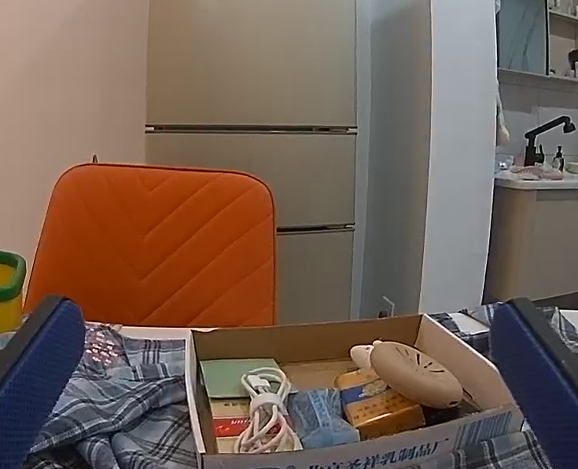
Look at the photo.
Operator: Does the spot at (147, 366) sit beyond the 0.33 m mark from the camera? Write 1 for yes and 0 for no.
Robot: 1
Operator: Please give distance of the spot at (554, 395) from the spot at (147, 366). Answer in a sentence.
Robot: My estimate is 0.409 m.
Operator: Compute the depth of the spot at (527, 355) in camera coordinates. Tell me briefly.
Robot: Depth: 0.094 m.
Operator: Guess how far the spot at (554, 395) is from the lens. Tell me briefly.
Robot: Depth: 0.082 m.
